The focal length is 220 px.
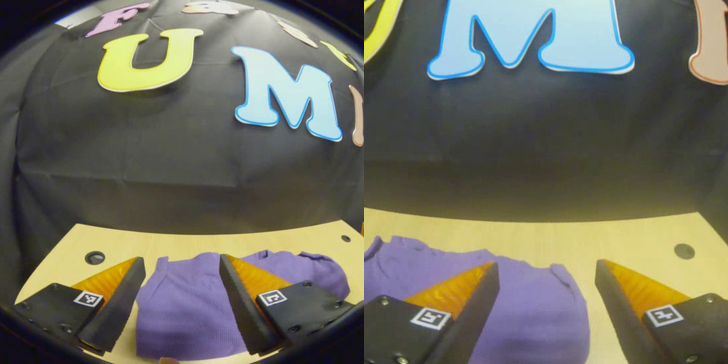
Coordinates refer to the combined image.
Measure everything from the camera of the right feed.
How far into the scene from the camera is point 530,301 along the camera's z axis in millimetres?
277

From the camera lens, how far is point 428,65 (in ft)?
0.959

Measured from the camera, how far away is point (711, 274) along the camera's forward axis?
0.288 m

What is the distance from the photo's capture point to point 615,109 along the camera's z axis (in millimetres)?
333

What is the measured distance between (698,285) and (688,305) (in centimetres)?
34.1

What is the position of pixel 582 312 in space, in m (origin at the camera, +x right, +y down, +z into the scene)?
(0.053, 0.221, 0.258)

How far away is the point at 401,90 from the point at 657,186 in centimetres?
58.2

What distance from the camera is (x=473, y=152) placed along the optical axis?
1.237 feet

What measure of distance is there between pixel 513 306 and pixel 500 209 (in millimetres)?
237

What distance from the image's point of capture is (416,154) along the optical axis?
0.375m

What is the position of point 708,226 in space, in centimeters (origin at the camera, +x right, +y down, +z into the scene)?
(41.5, 13.5, 41.7)

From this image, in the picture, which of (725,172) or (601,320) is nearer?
(601,320)

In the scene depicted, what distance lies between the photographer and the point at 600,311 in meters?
0.262

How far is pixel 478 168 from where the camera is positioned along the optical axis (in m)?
0.395

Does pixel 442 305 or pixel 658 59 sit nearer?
pixel 442 305

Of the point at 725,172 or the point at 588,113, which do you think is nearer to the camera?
the point at 588,113

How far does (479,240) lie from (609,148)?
32.9 centimetres
